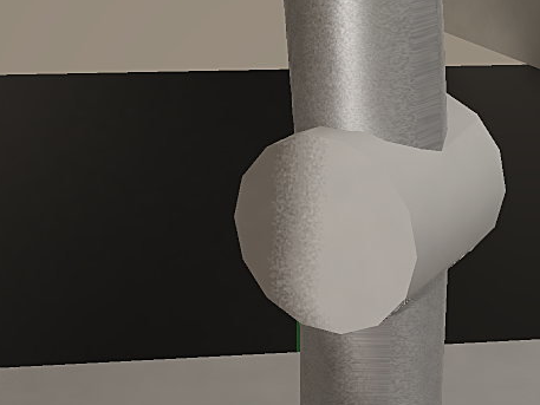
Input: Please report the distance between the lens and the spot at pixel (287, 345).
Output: About 259.6 cm
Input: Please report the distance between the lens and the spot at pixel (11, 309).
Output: About 278.2 cm
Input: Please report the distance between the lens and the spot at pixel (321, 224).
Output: About 53.9 cm
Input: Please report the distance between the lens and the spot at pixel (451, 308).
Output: About 275.2 cm
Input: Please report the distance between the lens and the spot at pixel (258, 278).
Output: About 56.6 cm
